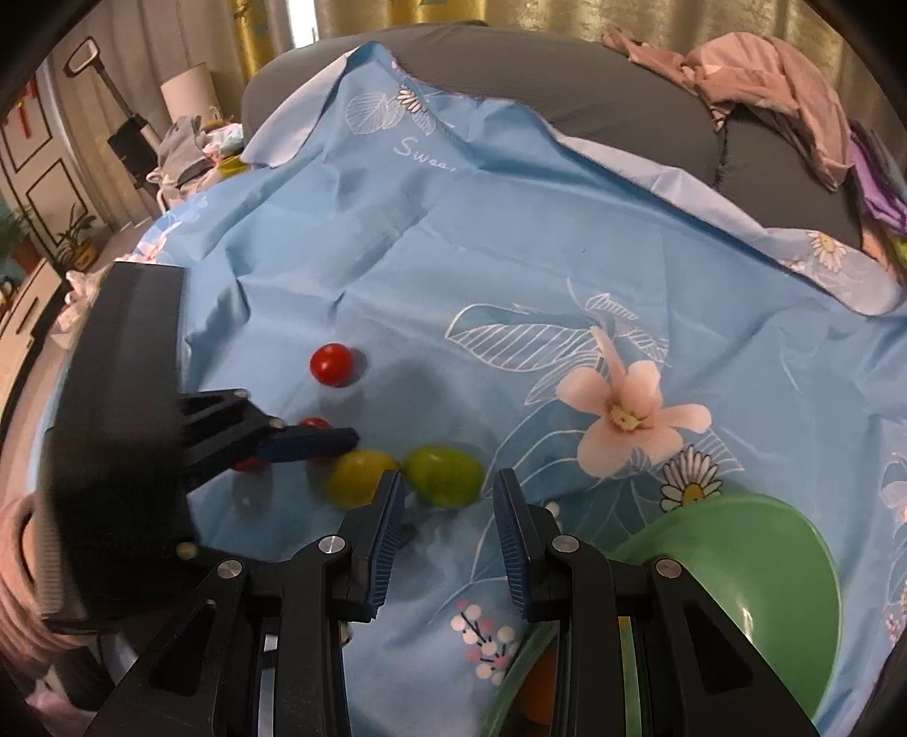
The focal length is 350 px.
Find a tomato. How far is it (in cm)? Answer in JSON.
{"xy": [332, 364], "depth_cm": 21.7}
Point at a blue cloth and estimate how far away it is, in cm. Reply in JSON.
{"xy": [426, 228], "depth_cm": 30.1}
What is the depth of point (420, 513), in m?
0.19
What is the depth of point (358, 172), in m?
0.36
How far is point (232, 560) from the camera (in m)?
0.07
